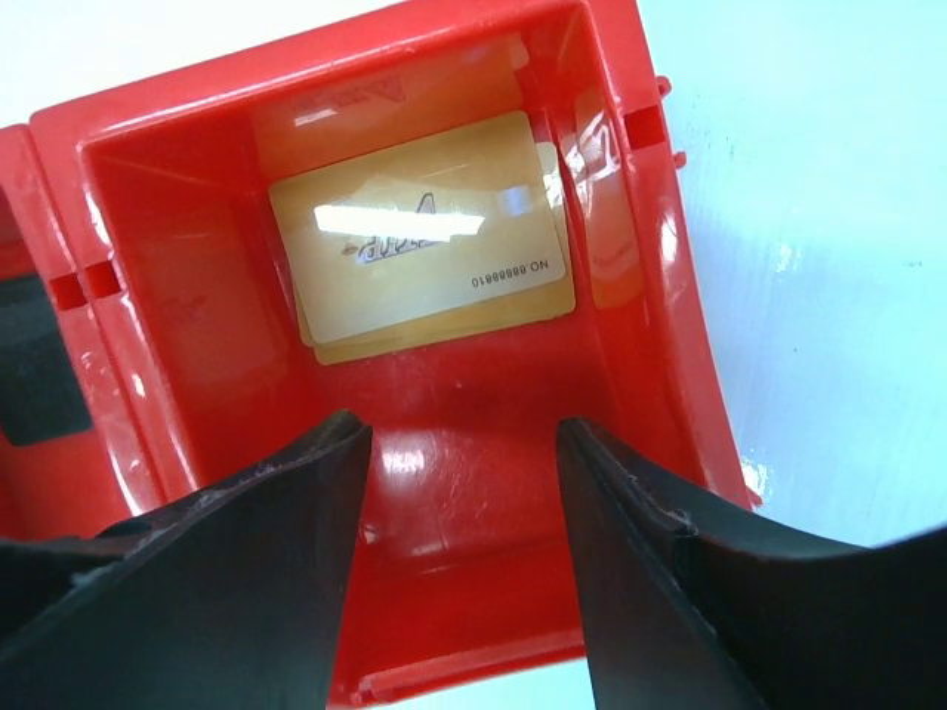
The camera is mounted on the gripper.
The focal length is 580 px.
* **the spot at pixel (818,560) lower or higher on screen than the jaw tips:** lower
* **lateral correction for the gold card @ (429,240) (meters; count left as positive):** 0.01
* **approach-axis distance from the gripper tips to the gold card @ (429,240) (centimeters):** 6
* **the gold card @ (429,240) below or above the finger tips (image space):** above
